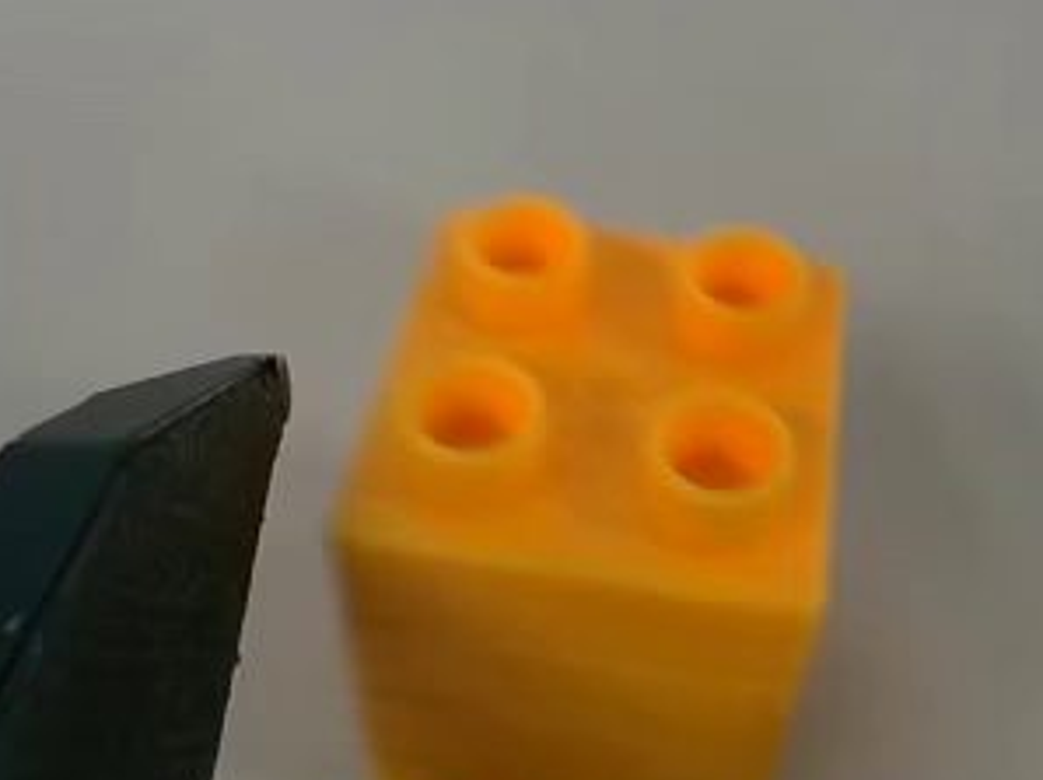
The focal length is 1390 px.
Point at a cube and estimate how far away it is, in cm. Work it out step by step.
Location: (593, 515)
Edges: (344, 489), (826, 558)
Size in pixels = √((826 - 344)² + (558 - 489)²) = 487 px
Physical size ≈ 3.4 cm
Distance = focal length · physical size / size in pixels = 1390 · 3.4 / 487 = 9.7 cm
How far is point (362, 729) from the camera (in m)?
0.116
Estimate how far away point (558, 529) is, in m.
0.095
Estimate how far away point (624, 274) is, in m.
0.112
